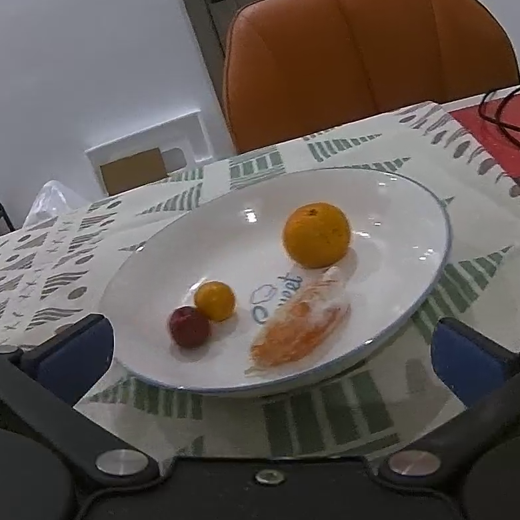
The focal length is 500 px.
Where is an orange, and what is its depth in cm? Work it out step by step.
Position in the image: (316, 237)
Opposite edges: (284, 246), (348, 225)
Span in the image = √((348 − 284)² + (246 − 225)²) = 67 px
Real span ≈ 4.2 cm
Depth = focal length × real span ÷ span in the image = 500 × 4.2 ÷ 67 = 31.3 cm
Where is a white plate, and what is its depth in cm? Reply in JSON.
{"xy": [401, 233], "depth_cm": 28.9}
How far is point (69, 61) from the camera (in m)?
1.668
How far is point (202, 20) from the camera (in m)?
1.637
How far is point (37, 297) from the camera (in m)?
0.390
